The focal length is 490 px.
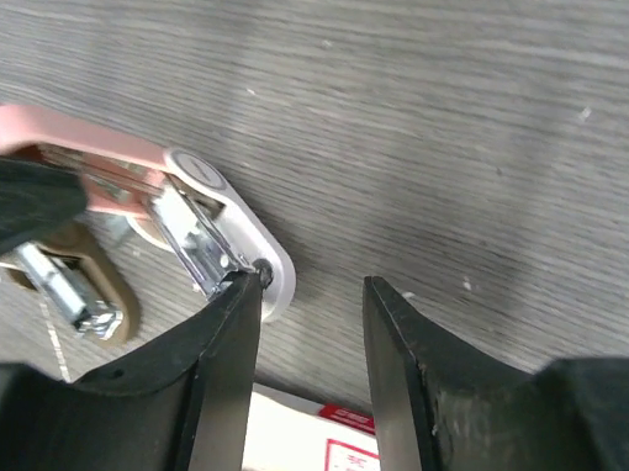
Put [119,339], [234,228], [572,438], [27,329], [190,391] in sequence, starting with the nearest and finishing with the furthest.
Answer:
[572,438] < [190,391] < [234,228] < [119,339] < [27,329]

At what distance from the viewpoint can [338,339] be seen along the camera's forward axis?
0.164 m

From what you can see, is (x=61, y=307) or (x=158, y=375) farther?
(x=61, y=307)

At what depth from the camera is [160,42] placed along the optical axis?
19.0 cm

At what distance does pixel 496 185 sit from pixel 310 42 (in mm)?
76

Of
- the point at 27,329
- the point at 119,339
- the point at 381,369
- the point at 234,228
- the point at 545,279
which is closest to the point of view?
the point at 381,369

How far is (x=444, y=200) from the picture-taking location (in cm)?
14.4

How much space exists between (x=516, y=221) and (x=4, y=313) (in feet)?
0.841

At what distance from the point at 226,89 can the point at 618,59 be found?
12.4cm

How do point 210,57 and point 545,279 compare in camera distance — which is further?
point 210,57

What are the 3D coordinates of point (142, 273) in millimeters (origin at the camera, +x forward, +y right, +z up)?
(205, -73, -16)

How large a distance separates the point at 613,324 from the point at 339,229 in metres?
0.082

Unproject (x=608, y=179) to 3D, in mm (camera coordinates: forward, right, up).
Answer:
(124, 76, 15)

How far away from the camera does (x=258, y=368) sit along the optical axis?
18.1 centimetres

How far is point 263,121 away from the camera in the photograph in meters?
0.171

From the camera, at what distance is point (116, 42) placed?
20.1cm

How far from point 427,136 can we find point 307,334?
3.07 inches

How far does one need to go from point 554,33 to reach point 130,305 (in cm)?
18.1

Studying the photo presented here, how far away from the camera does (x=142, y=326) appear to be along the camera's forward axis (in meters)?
0.208

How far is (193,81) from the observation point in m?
0.184

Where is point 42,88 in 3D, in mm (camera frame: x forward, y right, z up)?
(226, -128, 69)

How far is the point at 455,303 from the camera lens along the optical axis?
14.5 cm

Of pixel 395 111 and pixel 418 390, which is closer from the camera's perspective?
pixel 418 390
